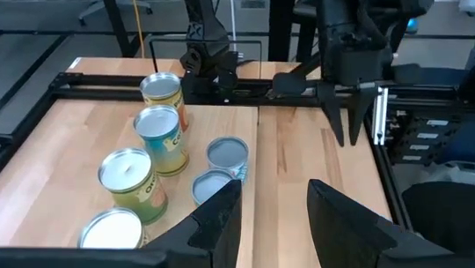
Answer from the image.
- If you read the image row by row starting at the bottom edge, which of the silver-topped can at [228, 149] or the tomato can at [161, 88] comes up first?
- The silver-topped can.
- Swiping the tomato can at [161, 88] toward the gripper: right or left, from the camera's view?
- Right.
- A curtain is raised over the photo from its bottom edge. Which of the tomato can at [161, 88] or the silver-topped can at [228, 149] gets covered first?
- The silver-topped can.
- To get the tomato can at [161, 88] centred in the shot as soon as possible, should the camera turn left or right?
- Left.
